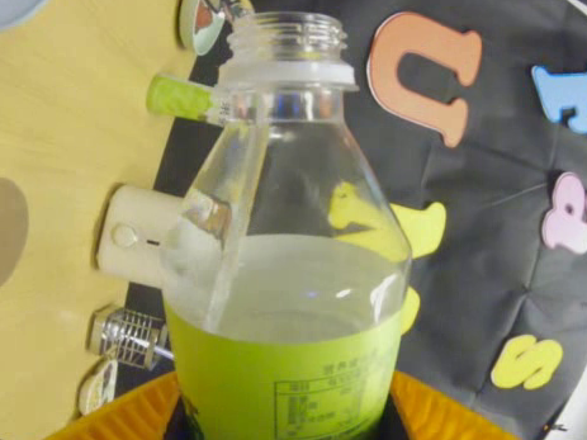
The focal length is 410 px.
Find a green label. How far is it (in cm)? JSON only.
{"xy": [282, 400], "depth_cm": 8.8}
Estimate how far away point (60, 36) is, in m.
0.325
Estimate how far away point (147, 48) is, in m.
0.561
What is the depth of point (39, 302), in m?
0.422
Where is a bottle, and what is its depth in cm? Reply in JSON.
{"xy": [287, 245], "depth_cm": 8.8}
